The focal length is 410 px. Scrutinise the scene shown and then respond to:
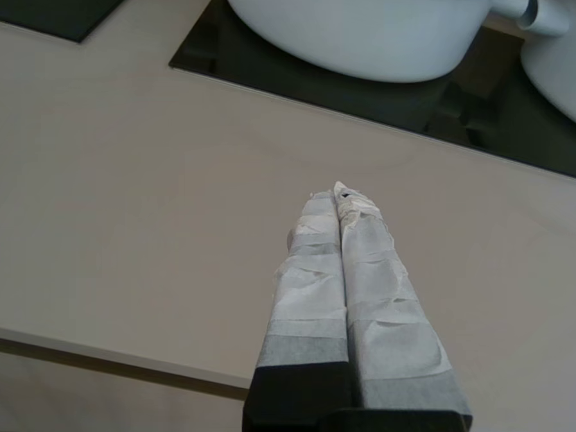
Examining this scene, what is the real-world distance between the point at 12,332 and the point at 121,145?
0.157 meters

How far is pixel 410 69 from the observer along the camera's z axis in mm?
435

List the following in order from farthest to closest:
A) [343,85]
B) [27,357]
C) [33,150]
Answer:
[343,85]
[33,150]
[27,357]

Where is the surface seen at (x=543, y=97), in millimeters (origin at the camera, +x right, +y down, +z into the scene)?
(322, -150, 506)

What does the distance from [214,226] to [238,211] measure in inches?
0.89

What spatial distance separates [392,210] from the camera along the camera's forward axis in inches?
13.35

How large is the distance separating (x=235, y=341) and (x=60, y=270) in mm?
116

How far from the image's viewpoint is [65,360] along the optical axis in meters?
0.228

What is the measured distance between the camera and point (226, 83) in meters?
0.401

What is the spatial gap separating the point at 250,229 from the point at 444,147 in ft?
0.733

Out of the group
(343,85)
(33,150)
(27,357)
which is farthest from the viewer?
(343,85)

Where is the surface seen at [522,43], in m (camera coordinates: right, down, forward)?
(0.339, -0.249, 0.582)

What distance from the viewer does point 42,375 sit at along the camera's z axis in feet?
0.734

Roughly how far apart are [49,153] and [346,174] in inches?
9.12

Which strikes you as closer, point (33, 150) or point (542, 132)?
point (33, 150)

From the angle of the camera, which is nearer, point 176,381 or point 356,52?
point 176,381

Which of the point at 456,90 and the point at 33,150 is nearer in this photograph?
the point at 33,150

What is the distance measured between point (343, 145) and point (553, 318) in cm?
22.1

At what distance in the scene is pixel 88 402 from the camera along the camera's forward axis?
0.222 metres

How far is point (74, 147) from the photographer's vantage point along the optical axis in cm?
31.9

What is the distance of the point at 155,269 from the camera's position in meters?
0.268

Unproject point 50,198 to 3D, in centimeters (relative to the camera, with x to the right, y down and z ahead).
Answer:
(-16.2, -1.2, 28.8)

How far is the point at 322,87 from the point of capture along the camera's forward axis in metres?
0.426
